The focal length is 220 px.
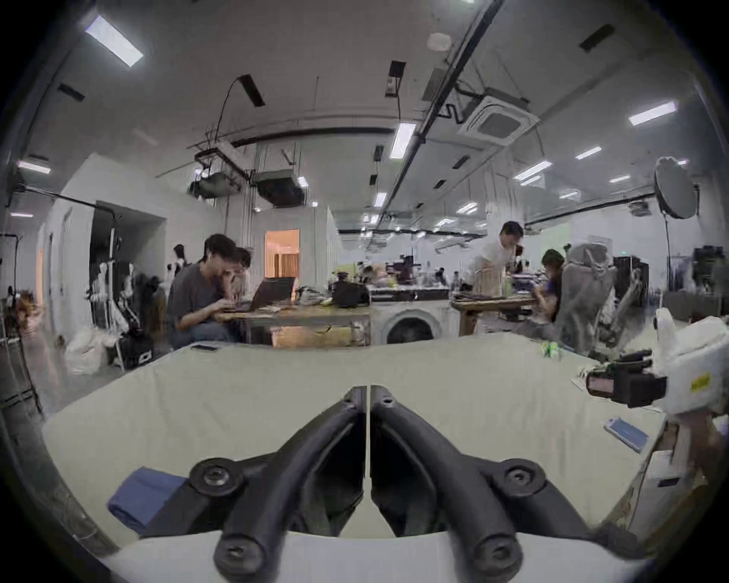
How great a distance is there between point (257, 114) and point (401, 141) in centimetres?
299.8

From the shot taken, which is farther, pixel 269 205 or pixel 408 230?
pixel 408 230

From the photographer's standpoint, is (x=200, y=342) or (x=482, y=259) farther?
(x=482, y=259)

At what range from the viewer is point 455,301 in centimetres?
151.8

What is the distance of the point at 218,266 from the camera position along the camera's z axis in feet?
3.965

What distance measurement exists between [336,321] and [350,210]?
7.491m

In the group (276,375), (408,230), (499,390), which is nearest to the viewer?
(499,390)

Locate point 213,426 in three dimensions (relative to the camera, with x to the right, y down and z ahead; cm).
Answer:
(-36.9, 32.8, 37.5)

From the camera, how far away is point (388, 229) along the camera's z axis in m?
8.320

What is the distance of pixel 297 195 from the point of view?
5.385 metres

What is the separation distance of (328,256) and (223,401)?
6.137m

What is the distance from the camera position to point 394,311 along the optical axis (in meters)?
1.450

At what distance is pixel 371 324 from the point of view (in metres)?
1.442

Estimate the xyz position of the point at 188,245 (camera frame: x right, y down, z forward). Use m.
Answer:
(-4.097, -1.090, 3.864)

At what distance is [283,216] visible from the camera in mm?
5925

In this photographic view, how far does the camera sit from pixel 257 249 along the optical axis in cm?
583.4

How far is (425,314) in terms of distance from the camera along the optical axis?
147.1 cm

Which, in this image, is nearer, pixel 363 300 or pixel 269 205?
pixel 363 300

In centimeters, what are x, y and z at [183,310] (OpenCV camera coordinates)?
(-111.7, 11.2, 103.0)

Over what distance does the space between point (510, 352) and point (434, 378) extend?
46.2 centimetres

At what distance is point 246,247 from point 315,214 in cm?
224.6

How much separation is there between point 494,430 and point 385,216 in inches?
335.73

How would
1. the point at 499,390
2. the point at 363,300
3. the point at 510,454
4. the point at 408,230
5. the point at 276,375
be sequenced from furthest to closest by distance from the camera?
the point at 408,230 > the point at 363,300 > the point at 276,375 > the point at 499,390 > the point at 510,454
